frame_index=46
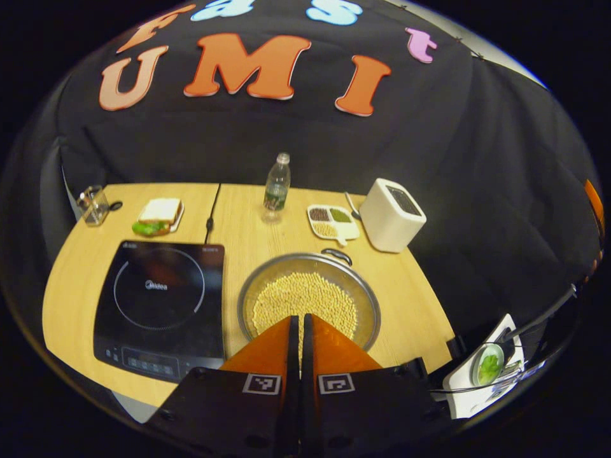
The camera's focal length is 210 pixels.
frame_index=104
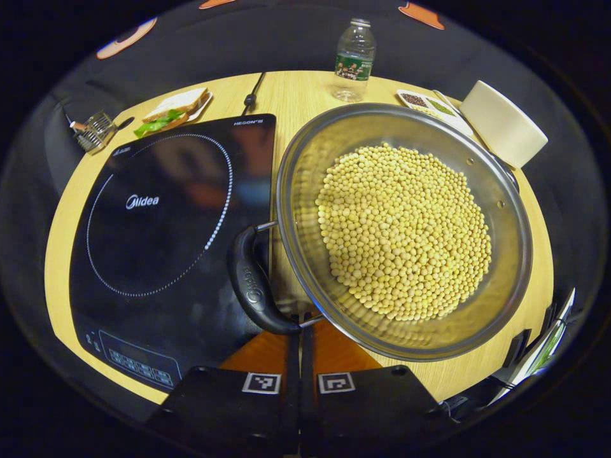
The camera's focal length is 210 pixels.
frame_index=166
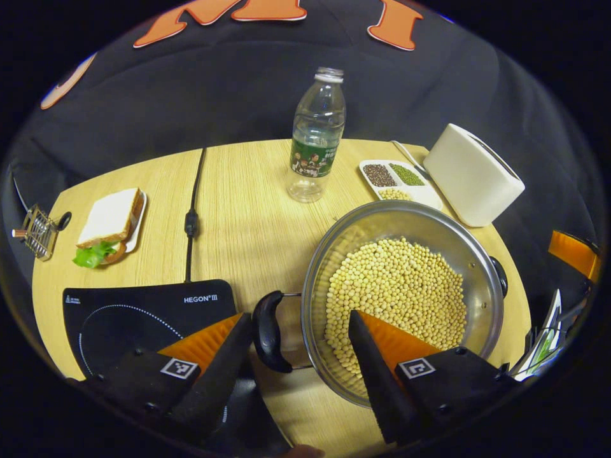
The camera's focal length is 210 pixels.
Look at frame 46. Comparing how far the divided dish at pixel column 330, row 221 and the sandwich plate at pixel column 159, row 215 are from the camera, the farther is the divided dish.
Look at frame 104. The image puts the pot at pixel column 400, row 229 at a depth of 171mm.
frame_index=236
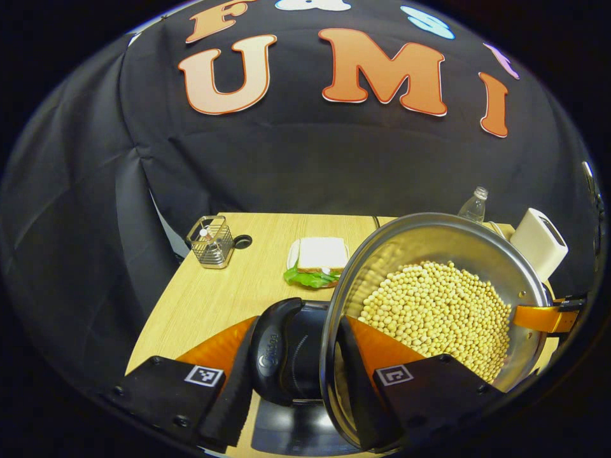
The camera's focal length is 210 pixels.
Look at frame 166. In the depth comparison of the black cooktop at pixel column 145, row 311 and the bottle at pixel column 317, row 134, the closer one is the black cooktop.
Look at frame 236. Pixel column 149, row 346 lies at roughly 240mm from the camera.
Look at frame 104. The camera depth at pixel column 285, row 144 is 243mm.
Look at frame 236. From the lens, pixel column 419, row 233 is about 207mm away.
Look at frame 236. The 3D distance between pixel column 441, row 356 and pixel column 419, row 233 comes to 169mm.
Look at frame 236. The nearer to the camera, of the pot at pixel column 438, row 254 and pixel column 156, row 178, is the pot at pixel column 438, row 254.
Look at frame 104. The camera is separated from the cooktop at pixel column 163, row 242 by 132mm.
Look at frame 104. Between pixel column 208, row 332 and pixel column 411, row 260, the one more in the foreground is pixel column 208, row 332.
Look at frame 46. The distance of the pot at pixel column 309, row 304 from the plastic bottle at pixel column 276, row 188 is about 329mm.
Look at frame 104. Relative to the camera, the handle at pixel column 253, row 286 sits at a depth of 103mm.
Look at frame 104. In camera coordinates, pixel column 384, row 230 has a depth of 170mm.
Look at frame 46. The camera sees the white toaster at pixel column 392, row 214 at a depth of 494mm.
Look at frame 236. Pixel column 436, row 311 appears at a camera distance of 174mm.
